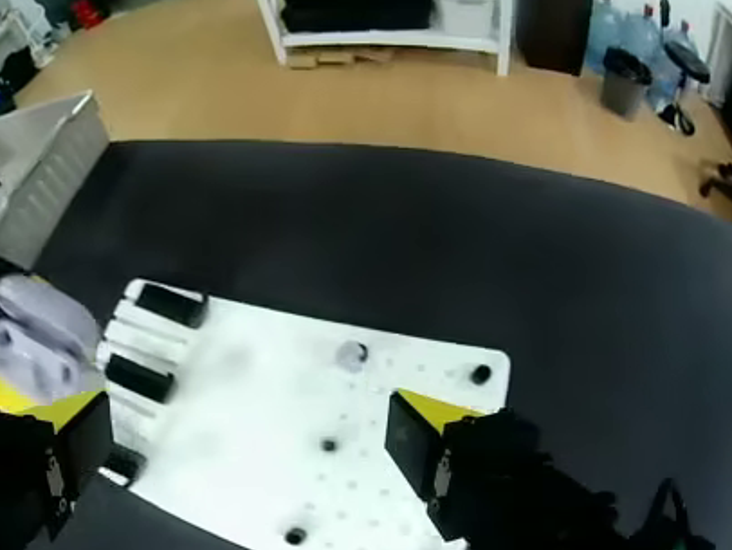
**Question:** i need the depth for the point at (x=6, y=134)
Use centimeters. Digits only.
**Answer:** 39.3

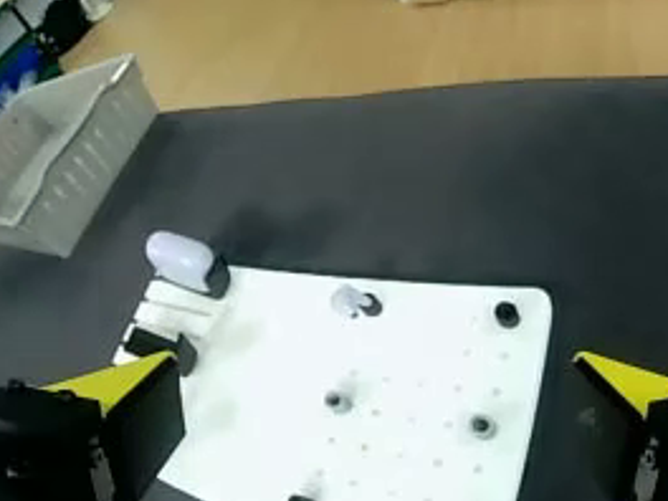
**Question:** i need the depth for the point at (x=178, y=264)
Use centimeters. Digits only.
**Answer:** 36.0

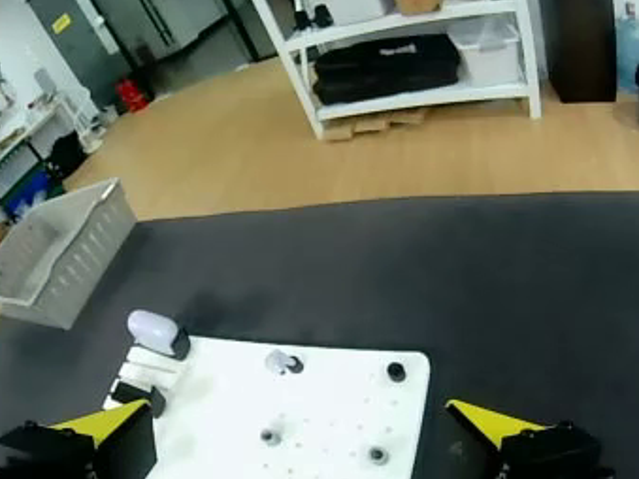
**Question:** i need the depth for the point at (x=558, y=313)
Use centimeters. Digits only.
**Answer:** 25.4

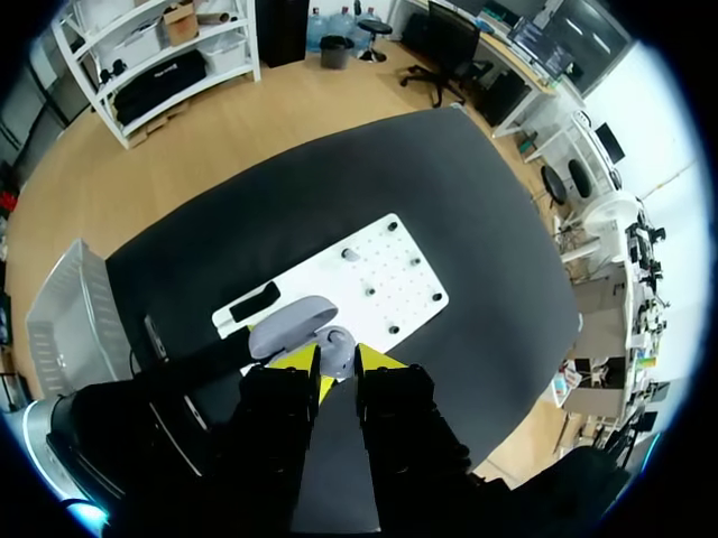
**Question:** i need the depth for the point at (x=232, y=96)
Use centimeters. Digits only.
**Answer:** 127.1

